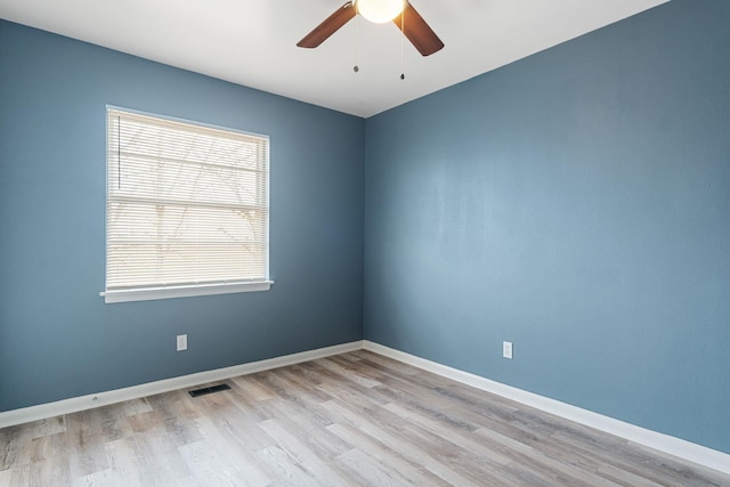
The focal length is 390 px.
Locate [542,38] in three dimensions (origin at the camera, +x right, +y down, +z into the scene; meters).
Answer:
(1.18, -1.37, 2.61)

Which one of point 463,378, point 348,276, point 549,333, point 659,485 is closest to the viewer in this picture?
point 659,485

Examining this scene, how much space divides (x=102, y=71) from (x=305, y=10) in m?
1.59

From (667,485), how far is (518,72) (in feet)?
8.81

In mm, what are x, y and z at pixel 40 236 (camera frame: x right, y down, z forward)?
(-2129, -45, 2568)

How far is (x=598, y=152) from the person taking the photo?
2.51 m

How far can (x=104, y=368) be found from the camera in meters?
2.80

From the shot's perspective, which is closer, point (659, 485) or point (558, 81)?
point (659, 485)

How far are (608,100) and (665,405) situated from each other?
1.84 metres

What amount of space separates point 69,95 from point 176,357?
6.69ft

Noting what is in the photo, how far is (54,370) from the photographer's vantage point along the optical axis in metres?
2.62

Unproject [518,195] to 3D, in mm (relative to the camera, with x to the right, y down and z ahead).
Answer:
(1154, -360, 2943)

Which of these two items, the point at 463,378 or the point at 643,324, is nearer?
the point at 643,324

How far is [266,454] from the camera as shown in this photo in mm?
2180

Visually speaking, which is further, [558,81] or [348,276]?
[348,276]

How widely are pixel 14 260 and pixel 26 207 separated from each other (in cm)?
35

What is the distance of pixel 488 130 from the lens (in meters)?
3.14

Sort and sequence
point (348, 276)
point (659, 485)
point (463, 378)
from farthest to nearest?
point (348, 276) → point (463, 378) → point (659, 485)

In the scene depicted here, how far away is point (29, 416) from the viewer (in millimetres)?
2525

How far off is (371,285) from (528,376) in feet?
6.17

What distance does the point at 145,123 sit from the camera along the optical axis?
300 cm

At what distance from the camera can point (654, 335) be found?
7.47 ft

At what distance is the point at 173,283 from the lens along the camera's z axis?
3.15 metres
